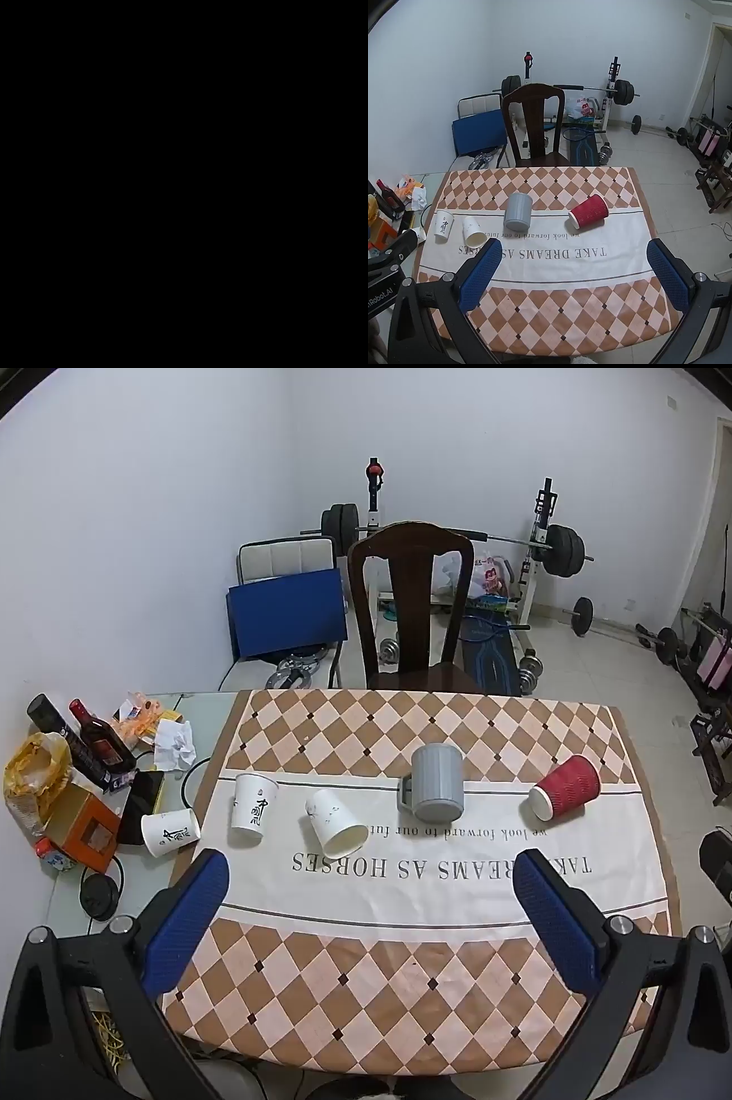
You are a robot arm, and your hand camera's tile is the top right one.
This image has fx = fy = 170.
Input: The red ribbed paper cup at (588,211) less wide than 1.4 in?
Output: Nope
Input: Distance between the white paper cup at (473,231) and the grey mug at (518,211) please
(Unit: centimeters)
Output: Approx. 15.6 cm
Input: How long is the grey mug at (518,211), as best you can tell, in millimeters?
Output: Approx. 124 mm
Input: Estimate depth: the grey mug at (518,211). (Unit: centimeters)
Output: Approx. 49.0 cm
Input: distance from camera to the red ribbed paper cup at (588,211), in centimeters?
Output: Approx. 52.2 cm
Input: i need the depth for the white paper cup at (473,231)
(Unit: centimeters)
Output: Approx. 43.8 cm
